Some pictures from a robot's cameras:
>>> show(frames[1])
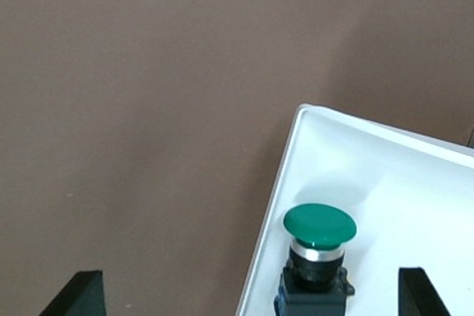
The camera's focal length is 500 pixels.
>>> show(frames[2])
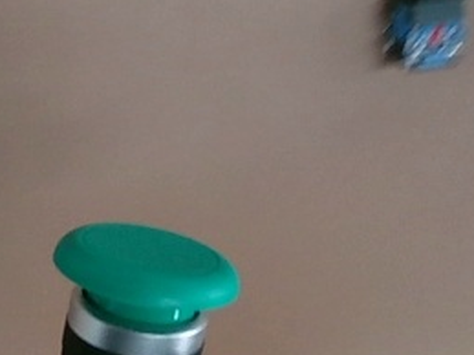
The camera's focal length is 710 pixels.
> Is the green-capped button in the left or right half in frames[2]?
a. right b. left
b. left
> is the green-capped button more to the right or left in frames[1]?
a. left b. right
b. right
